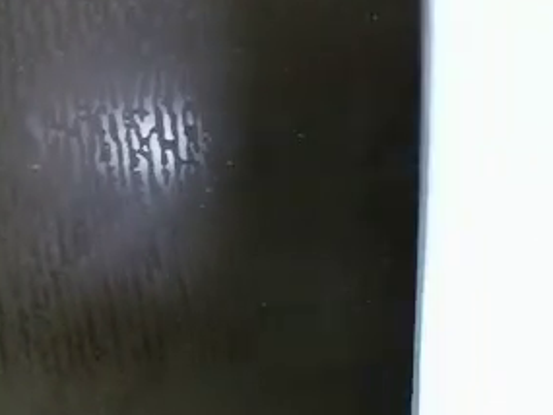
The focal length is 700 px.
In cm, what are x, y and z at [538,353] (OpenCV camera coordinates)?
(8.9, 4.9, 22.1)

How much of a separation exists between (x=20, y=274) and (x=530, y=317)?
156 millimetres

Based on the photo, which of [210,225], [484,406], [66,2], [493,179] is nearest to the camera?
[66,2]

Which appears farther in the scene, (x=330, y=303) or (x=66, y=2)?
(x=330, y=303)

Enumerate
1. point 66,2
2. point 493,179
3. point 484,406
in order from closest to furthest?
point 66,2, point 493,179, point 484,406

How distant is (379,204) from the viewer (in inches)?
7.25

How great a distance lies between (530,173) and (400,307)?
56mm

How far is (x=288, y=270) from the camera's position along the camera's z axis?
7.03 inches

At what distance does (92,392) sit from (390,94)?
0.11m

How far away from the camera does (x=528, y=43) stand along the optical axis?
0.614 ft

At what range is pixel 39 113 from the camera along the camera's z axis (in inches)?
5.76

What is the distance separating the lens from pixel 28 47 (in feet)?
0.47

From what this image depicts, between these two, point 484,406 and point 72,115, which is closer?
point 72,115

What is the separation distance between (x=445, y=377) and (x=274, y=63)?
0.353 ft

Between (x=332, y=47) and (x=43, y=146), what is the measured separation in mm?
71

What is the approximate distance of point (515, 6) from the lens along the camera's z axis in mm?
183

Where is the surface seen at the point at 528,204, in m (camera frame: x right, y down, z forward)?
(0.075, -0.002, 0.202)

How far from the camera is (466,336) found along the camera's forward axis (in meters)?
0.20

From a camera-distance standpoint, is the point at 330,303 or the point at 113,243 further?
the point at 330,303

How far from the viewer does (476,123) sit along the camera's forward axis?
0.18 m

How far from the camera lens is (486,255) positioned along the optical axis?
19.9 cm

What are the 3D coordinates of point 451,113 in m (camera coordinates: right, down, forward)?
(0.045, -0.026, 0.181)

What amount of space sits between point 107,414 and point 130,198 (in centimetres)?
5.5
